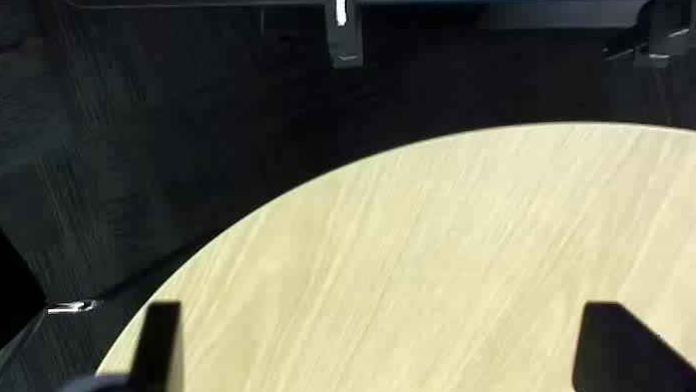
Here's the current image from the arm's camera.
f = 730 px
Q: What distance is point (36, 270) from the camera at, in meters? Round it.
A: 1.4 m
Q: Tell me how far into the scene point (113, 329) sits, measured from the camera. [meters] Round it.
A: 1.4 m
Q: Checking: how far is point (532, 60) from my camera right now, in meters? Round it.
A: 1.3 m
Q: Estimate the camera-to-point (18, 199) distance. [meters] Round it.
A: 1.4 m
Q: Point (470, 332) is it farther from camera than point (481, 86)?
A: no
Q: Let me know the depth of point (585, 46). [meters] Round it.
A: 1.3 m
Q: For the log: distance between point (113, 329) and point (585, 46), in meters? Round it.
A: 1.0 m
